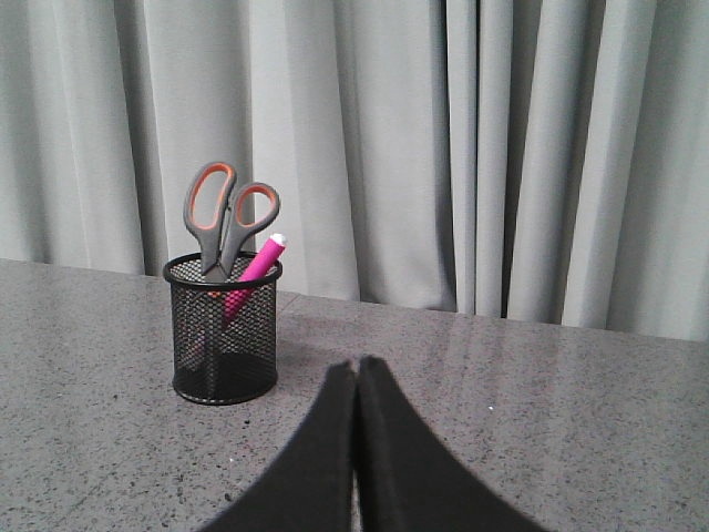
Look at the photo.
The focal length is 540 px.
deeper of the point at [3, 221] and the point at [686, 186] - the point at [3, 221]
lens-to-point at [114, 347] distance - 0.49 m
the point at [341, 64] depth from viewpoint - 0.61 m
nearest to cam (the point at [167, 502]|the point at [501, 194]) - the point at [167, 502]
depth to the point at [502, 87] - 0.56 m
